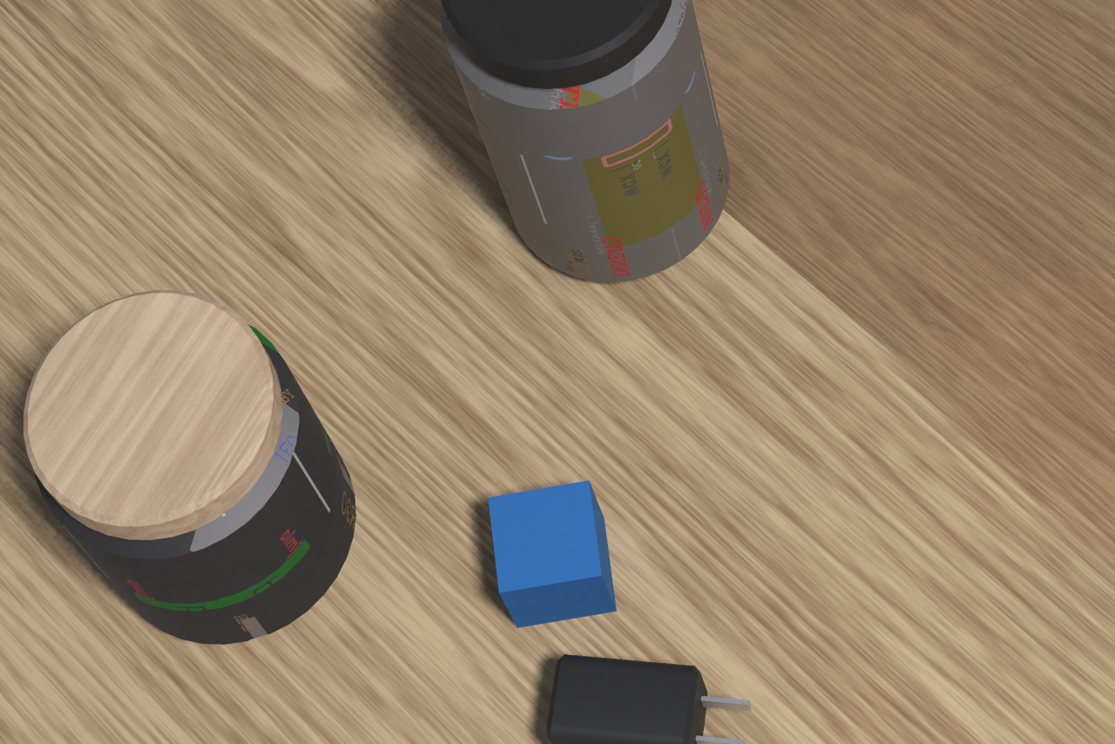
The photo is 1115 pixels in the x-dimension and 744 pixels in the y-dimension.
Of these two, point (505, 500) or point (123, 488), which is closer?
point (123, 488)

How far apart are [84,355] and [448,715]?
0.162 meters

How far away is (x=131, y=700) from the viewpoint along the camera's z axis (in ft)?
3.080

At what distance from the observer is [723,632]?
916mm

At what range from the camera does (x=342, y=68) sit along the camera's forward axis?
102.6 centimetres

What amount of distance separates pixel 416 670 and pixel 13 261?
0.709 ft

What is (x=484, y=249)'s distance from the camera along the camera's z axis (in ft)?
3.237

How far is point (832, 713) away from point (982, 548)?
7.1cm

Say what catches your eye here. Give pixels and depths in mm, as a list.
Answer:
- cube [551, 554]: 901 mm

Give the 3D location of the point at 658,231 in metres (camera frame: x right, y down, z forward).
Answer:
(0.033, -0.046, 0.942)

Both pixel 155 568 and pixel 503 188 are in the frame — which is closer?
pixel 155 568

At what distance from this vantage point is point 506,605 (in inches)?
35.76

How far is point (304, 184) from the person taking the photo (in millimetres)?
1009

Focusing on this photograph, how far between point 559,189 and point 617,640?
0.472ft

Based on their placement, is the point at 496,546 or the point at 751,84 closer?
the point at 496,546

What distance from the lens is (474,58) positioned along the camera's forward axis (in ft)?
2.831

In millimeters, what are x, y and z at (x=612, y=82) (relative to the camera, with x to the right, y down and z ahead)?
(16, -86, 861)

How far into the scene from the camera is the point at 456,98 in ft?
3.326
